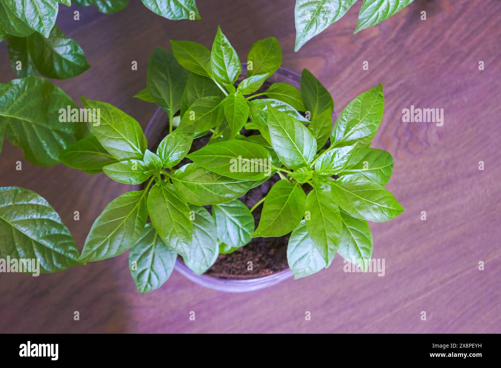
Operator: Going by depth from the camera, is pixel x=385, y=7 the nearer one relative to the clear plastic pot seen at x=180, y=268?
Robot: Yep
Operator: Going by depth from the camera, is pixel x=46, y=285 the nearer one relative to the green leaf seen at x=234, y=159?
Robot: Nope
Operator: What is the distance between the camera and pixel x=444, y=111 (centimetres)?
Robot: 57.7 centimetres
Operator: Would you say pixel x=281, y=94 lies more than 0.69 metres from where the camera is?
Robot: Nope
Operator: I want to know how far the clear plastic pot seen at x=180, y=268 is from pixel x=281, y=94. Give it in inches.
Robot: 6.9 inches
